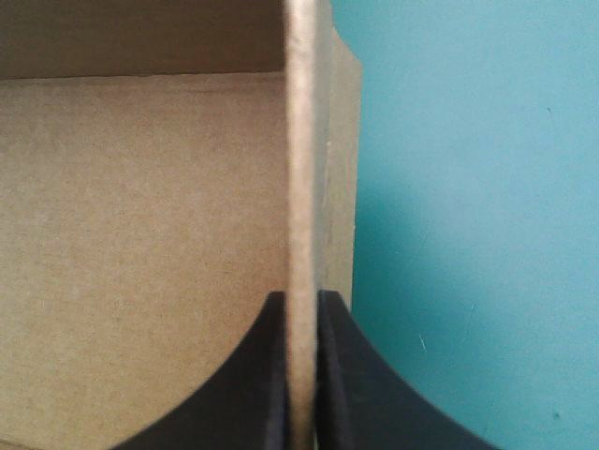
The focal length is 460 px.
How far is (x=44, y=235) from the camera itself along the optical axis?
0.19 meters

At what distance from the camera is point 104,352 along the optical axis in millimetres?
188

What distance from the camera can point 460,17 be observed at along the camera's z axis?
30.2 cm

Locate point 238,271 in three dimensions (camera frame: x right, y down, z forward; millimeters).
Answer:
(-23, 26, 178)

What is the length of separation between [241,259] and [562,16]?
0.25 meters

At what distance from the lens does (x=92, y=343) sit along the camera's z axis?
0.619 ft

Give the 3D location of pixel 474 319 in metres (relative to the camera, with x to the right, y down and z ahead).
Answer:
(0.102, 0.067, 0.270)

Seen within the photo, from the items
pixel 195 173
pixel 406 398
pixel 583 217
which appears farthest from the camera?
pixel 583 217

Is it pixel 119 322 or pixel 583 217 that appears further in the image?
pixel 583 217

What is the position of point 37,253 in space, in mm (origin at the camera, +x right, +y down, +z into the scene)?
(-107, 21, 191)

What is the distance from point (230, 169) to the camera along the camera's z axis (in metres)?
0.18

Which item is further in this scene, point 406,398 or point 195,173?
point 195,173

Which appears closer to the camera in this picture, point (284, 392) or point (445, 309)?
point (284, 392)

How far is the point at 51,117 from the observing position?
0.19 metres

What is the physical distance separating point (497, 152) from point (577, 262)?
0.249ft

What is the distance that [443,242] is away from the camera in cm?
28.3

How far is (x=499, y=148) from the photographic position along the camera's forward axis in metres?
0.28

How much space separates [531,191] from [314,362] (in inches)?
9.07

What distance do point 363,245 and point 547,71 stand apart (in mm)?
152

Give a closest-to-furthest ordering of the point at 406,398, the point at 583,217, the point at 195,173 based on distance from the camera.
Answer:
the point at 406,398 → the point at 195,173 → the point at 583,217

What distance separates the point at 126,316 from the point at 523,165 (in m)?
0.23

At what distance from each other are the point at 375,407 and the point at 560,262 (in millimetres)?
233

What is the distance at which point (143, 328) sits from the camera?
185 mm
